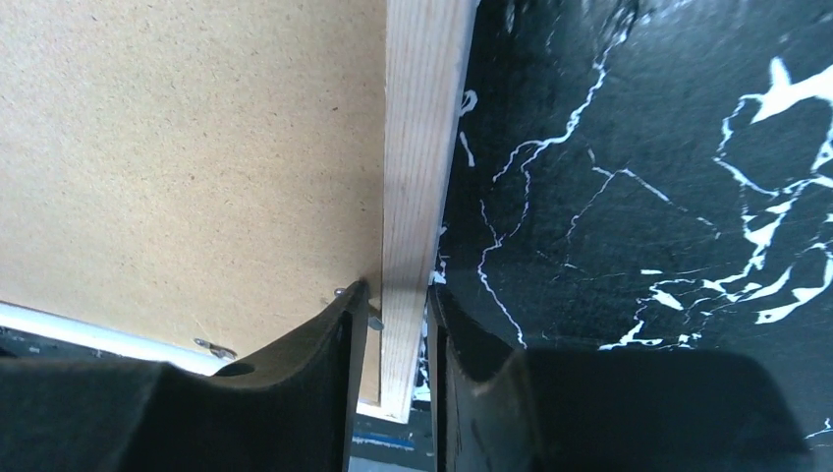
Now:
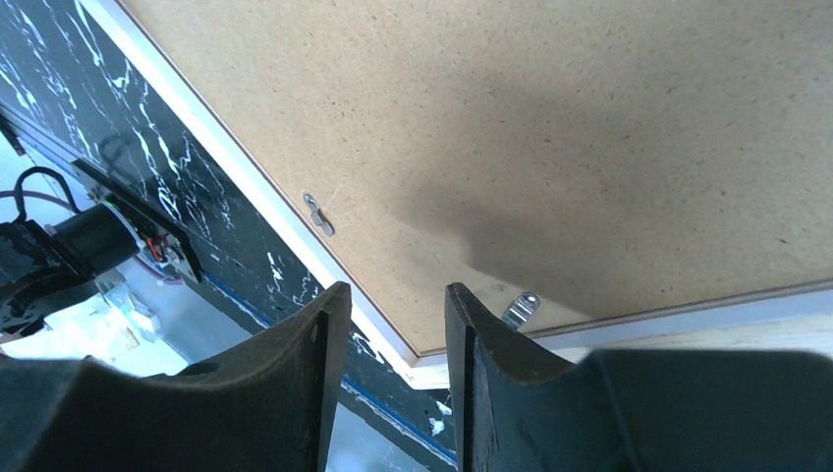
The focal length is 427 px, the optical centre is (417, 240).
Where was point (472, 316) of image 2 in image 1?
on the gripper
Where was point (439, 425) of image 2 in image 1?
hidden
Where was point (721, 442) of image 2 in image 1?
on the gripper
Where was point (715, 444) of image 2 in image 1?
on the gripper
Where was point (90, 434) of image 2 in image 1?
on the gripper
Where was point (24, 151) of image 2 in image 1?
out of view
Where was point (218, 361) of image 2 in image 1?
on the gripper
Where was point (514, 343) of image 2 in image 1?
on the gripper
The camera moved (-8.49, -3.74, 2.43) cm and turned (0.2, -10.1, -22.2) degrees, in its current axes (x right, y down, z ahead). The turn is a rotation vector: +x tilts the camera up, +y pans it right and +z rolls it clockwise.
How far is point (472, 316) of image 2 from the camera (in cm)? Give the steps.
Same point in image 1: it moves with the camera, so can't triangulate
Estimated depth ≈ 10.5 cm
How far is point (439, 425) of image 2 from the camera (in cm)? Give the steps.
Same point in image 1: hidden, so can't triangulate
Estimated depth ≈ 30.0 cm
